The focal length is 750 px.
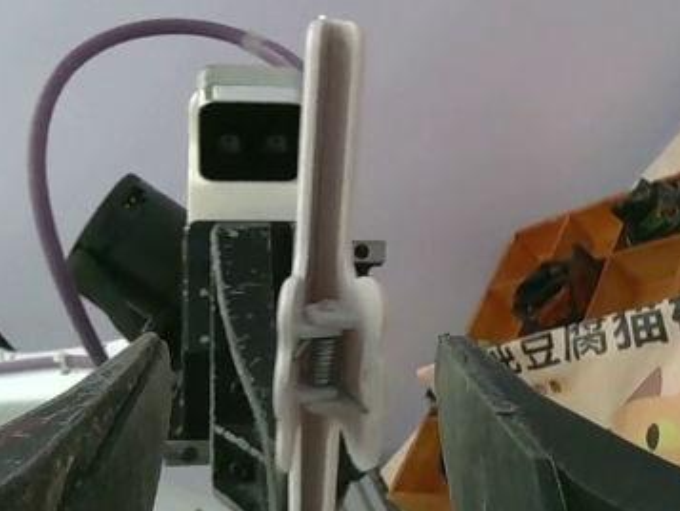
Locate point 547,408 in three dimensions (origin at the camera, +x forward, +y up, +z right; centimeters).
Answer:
(10.4, -2.1, 2.9)

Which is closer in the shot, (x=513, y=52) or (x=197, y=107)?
(x=197, y=107)

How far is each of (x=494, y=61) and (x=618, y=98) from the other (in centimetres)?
16.2

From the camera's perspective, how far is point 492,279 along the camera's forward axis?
2.897ft

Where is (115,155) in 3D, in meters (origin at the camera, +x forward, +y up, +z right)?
(0.778, 0.105, -0.236)

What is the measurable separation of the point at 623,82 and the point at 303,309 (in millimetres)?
825

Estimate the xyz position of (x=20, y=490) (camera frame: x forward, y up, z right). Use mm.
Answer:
(74, -24, -32)

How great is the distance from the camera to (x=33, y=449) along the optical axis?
87 mm

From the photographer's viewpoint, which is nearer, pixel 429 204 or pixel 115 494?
pixel 115 494

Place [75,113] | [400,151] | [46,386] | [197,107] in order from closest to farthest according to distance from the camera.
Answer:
[197,107], [46,386], [75,113], [400,151]

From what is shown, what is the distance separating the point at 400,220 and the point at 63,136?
375 millimetres

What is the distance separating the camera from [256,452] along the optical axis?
262 millimetres

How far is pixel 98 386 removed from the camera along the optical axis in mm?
111

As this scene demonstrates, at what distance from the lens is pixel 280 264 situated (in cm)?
26.8

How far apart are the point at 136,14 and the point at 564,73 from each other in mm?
482

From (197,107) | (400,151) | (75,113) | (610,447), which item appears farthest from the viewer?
(400,151)

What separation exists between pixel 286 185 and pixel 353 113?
155 millimetres

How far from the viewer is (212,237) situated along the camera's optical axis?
276 millimetres

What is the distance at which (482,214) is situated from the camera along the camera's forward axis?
2.859 ft

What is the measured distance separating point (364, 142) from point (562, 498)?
0.77 metres

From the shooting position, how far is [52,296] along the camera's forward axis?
0.79 meters

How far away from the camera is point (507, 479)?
0.09 m

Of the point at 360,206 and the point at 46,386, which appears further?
the point at 360,206
